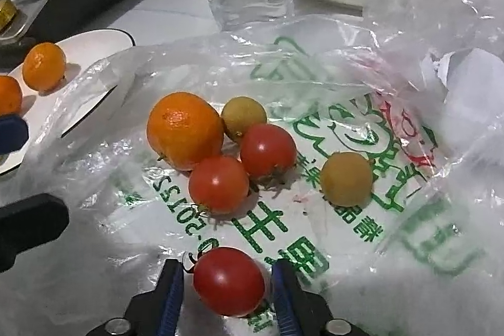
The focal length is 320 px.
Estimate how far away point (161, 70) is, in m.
0.165
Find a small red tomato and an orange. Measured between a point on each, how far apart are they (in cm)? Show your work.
Small red tomato: at (229, 282), depth ≈ 10.7 cm
Orange: at (183, 130), depth ≈ 14.5 cm
Gap across the image ≈ 6.3 cm
Depth gap = 14.5 − 10.7 = 3.8 cm
Straight-line distance = √(gap across the image² + depth gap²) = √(6.3² + 3.8²) = 7.4 cm
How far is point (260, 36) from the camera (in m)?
0.174
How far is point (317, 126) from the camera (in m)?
0.176
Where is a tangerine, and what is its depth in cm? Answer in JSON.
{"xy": [1, 95], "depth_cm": 20.9}
